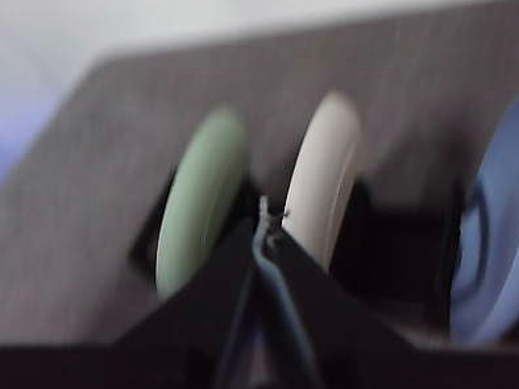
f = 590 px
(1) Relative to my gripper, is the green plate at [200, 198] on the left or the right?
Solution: Left, I think.
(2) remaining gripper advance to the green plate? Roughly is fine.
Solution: 35 cm from the fingertips.
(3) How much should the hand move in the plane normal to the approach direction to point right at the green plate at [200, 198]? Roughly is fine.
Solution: The gripper should go 5 cm left and 18 cm down.
